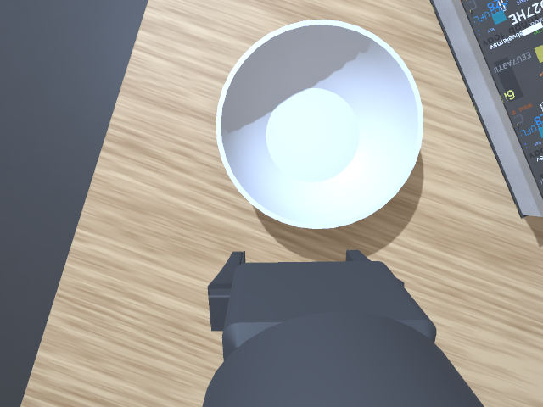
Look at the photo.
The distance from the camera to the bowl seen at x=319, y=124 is 20 centimetres.
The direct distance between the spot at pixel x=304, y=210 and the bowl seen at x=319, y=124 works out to 6 centimetres.
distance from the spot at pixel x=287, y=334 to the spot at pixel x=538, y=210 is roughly 21 centimetres
